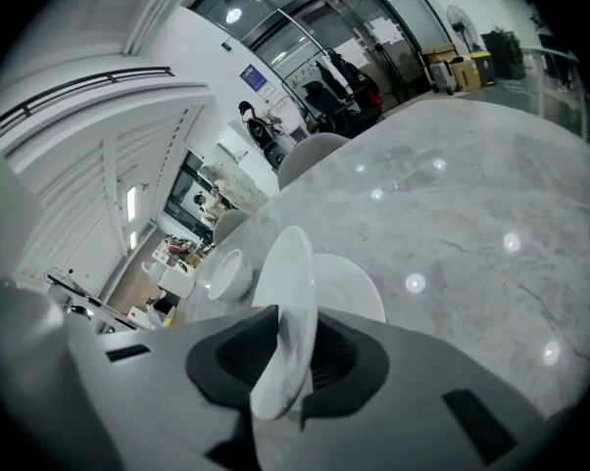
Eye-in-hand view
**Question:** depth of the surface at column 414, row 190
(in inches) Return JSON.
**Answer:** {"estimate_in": 5.8}

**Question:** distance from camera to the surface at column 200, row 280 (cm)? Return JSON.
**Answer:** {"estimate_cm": 49.3}

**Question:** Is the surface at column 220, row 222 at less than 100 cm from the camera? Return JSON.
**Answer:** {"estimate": true}

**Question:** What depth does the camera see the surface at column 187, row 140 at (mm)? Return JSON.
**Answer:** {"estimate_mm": 2606}

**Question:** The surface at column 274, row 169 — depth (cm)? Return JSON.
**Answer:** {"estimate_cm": 259.5}

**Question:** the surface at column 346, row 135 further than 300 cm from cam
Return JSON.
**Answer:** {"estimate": false}

